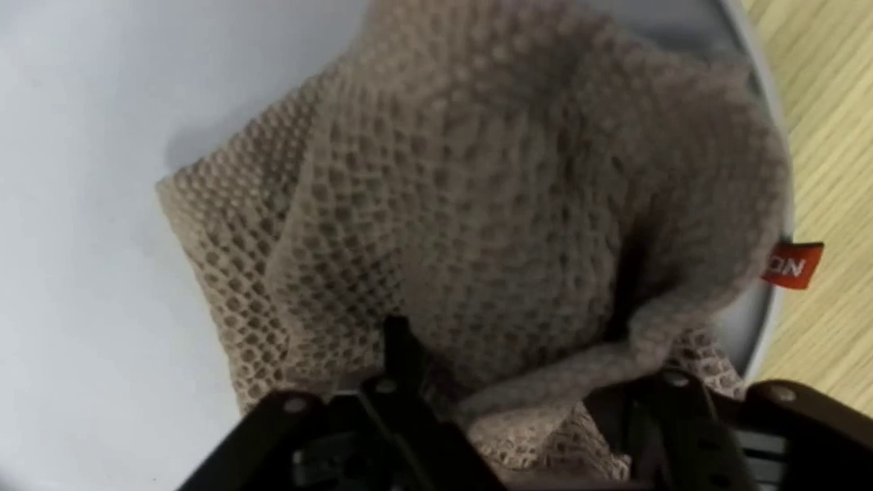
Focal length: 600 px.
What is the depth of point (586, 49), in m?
0.119
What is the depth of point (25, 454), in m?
0.211
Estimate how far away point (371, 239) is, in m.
0.141
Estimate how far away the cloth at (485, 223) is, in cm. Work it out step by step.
Actual size ≈ 12.6 cm
Opposite edges: (207, 156), (744, 287)
Apparent size = sqrt((744 - 207)^2 + (287 - 156)^2) = 553 px
Distance from the camera = focal length * actual size / apparent size = 600 * 12.6 / 553 = 13.7 cm
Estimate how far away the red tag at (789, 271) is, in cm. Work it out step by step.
Actual size ≈ 1.2 cm
Opposite edges: (783, 287), (801, 243)
Apparent size = sqrt((801 - 783)^2 + (287 - 243)^2) = 48 px
Distance from the camera = focal length * actual size / apparent size = 600 * 1.2 / 48 = 15.0 cm
